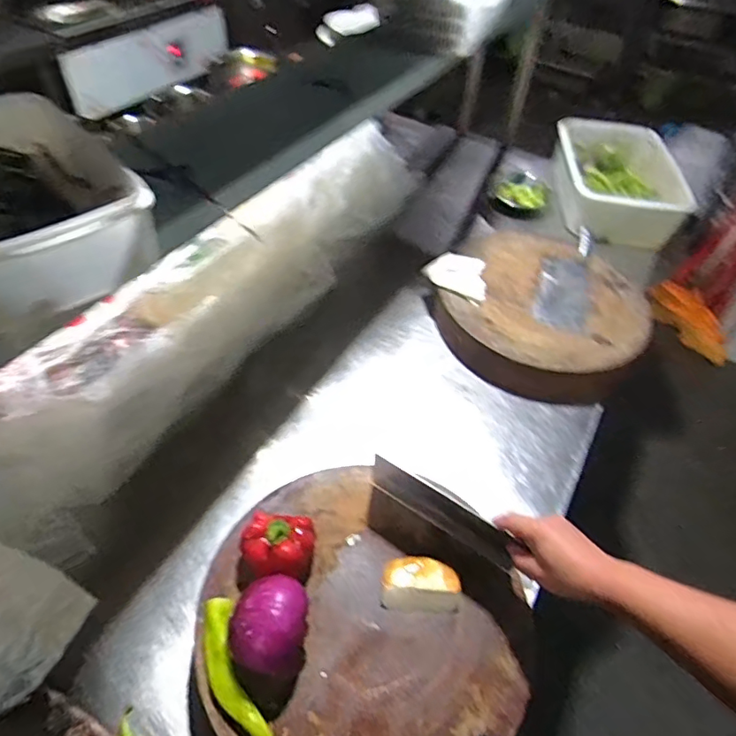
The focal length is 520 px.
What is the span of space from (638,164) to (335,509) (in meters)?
1.259

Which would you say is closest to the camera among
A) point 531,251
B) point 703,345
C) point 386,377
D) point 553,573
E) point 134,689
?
point 553,573

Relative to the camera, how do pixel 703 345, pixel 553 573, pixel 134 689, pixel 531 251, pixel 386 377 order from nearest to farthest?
pixel 553 573
pixel 134 689
pixel 386 377
pixel 531 251
pixel 703 345

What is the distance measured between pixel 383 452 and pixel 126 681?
19.95 inches

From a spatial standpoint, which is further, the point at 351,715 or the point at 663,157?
the point at 663,157

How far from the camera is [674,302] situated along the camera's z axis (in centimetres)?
203.4

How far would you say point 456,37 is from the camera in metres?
0.893

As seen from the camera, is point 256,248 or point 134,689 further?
point 256,248

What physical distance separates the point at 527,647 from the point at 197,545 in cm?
47.6

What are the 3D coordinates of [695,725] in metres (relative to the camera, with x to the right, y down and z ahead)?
(0.384, 0.419, 0.607)

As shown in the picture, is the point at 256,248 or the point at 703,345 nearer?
the point at 256,248

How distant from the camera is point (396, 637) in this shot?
633 mm

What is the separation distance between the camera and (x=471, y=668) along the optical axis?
61.8cm

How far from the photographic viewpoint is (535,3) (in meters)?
1.399

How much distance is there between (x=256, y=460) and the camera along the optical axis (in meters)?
0.906

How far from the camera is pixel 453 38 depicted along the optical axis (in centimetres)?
89.7

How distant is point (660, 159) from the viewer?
1301 mm

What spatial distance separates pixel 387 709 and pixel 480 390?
1.869ft

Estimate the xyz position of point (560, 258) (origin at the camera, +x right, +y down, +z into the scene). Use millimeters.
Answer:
(429, -244, 1155)

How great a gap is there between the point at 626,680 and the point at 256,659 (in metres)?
0.471

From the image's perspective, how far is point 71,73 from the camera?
2230 mm

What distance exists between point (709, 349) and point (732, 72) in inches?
42.35

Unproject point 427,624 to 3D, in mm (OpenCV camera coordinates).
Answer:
(74, 319, 642)
